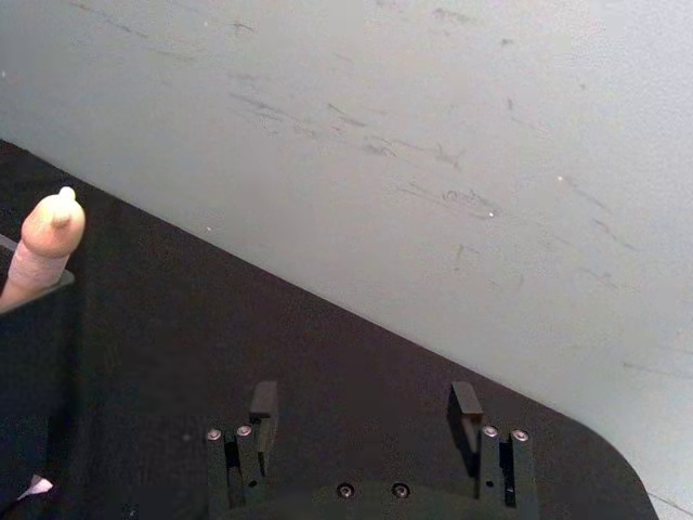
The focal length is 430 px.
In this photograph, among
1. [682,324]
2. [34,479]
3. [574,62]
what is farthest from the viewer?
[682,324]

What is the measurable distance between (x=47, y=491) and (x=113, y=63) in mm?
404

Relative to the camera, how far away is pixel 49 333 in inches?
6.51

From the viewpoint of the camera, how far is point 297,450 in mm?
283

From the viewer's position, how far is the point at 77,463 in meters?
0.228

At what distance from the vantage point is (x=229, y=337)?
0.349 metres

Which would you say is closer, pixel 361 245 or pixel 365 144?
pixel 365 144

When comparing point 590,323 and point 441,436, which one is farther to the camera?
point 590,323

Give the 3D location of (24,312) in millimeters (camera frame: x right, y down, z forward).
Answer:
(-112, 18, 148)

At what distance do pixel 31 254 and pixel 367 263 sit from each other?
0.318 m

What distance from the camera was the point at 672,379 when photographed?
383 millimetres

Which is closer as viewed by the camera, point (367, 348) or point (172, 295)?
point (172, 295)

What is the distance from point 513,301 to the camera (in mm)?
402

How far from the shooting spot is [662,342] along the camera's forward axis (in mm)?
375

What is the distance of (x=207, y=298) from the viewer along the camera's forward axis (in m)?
0.381

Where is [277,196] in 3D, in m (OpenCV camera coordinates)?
(-0.068, -0.065, 0.438)

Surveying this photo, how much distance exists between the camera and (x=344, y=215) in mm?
423

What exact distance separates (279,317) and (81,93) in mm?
335

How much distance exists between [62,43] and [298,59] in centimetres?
26.9

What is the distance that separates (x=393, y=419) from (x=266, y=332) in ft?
0.422

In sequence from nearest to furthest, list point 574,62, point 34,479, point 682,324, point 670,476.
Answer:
point 34,479 < point 574,62 < point 682,324 < point 670,476

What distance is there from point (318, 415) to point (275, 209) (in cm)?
21.8

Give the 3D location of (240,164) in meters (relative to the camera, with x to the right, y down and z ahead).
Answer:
(-0.106, -0.099, 0.438)
